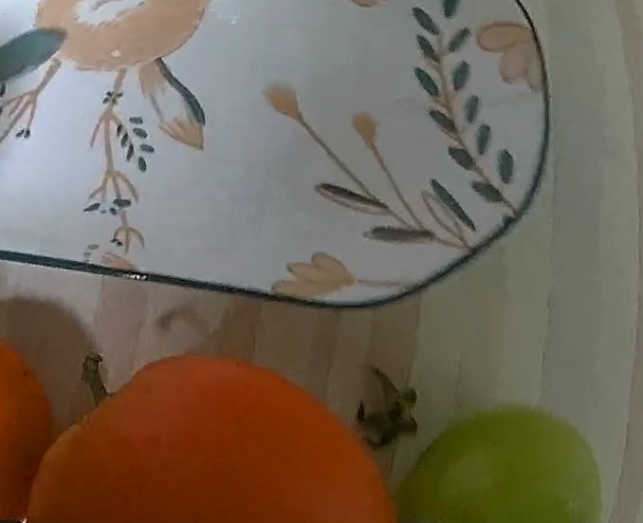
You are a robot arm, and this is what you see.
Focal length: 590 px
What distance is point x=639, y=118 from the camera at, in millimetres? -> 185 mm
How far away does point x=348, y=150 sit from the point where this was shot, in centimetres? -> 15.6 cm
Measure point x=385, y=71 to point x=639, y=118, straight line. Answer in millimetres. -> 97 mm
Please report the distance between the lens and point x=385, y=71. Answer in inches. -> 6.5 in
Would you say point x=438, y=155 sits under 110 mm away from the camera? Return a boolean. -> False
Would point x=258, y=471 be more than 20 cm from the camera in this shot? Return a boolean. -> False
